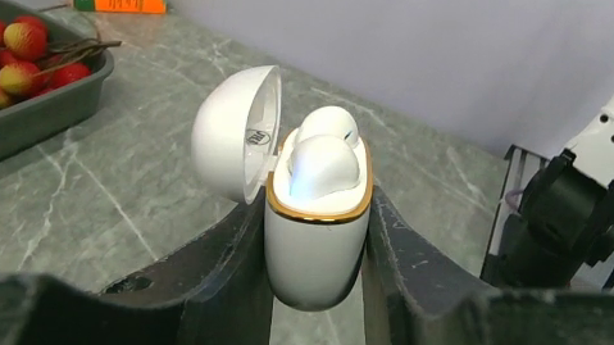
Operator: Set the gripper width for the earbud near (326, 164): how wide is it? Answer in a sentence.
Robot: In reality, the earbud near (326, 164) is 0.5 inches wide.
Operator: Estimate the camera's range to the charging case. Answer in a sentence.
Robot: From the viewpoint of this photo, the charging case is 3.7 inches away.
